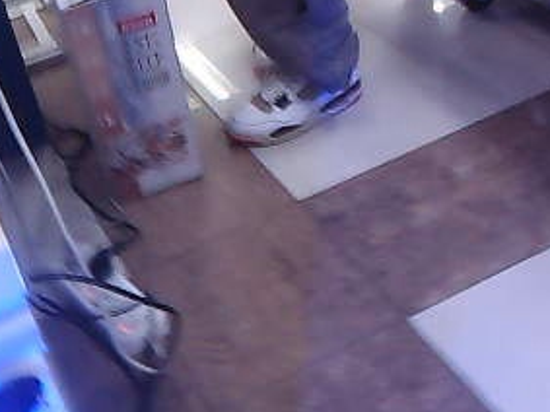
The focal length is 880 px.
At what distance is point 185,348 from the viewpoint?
1296 mm

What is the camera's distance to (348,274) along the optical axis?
1.37m

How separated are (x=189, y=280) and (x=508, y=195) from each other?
53.3 centimetres

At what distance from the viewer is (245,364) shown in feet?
4.14

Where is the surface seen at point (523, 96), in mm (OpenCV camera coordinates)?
(457, -204, 1669)

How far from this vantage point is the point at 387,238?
4.678 ft

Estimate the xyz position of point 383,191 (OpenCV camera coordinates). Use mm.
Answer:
(183, -25, 1513)

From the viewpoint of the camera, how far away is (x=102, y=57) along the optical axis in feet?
4.56

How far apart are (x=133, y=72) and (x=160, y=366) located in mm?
487

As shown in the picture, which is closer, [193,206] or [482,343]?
[482,343]

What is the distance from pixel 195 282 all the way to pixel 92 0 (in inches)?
18.41

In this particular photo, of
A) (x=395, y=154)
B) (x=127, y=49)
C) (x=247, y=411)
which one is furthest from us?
(x=395, y=154)

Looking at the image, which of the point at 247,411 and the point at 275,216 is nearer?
the point at 247,411

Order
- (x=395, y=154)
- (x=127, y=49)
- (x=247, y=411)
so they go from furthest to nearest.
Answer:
(x=395, y=154) → (x=127, y=49) → (x=247, y=411)

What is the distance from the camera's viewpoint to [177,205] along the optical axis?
154.1 cm

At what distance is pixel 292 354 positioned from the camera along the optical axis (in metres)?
1.27

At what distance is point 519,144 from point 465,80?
8.76 inches

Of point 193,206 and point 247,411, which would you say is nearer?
point 247,411

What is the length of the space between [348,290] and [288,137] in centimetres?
40.8

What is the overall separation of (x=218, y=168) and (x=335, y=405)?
55.9cm

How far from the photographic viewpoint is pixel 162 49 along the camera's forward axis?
4.656 ft

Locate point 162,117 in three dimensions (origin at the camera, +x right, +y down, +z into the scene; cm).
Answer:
(-19.3, -15.2, 150.0)

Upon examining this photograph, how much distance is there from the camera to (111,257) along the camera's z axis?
1.42m
